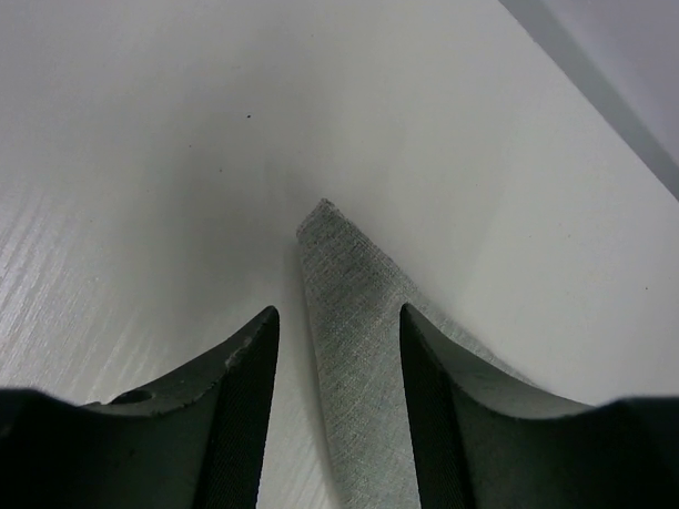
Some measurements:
Which has the lower depth value, pixel <24, 135> or pixel <576, 247>?
pixel <24, 135>
130 mm: is pixel <578, 324> farther than that from the camera? True or false?
true
Relative to the camera, is pixel <284, 241> nearer than pixel <428, 419>? True or false?
false
Which is nearer to us in this shot, pixel <417, 271> or pixel <44, 29>?
pixel <44, 29>
What's the spatial distance between pixel <417, 271> and pixel <578, 324>? Use mm.
122 mm
Work out how far pixel <24, 135> is from pixel <44, 29>. Use mm.
31 mm
